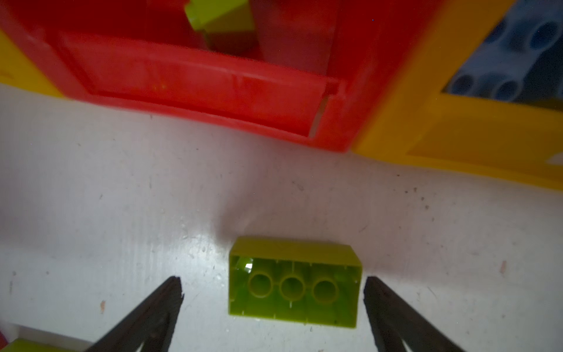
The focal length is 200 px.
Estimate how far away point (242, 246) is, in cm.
11.0
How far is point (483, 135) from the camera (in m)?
0.063
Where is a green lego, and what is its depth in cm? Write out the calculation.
Position in the image: (292, 280)
Opposite edges: (229, 275), (359, 287)
Span in the image = sqrt((359 - 229)**2 + (287 - 275)**2) = 131 px
Actual span ~ 6.6 cm
Depth = focal length * actual span / span in the image = 200 * 6.6 / 131 = 10.1 cm
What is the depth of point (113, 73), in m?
0.072
